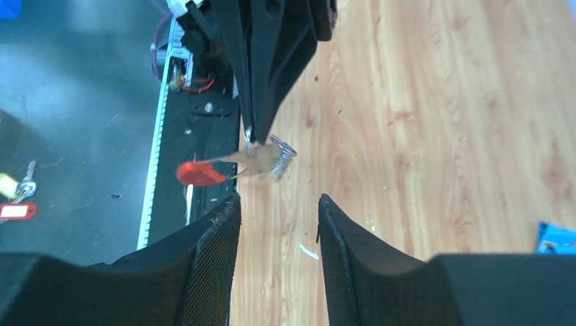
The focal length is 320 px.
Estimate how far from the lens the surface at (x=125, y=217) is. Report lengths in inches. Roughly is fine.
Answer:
It's 18 in away.
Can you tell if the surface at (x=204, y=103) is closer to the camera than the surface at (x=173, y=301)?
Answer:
no
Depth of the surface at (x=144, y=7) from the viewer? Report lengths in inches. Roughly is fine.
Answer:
Roughly 23 in.
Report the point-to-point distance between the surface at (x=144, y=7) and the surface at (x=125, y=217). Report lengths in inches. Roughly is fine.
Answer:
Looks like 15 in.
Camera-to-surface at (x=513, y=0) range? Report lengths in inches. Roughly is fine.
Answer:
About 27 in.
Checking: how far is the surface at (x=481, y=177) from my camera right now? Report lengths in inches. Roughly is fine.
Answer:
It's about 21 in away.
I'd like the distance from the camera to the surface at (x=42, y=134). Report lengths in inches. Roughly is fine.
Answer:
Somewhere near 19 in.
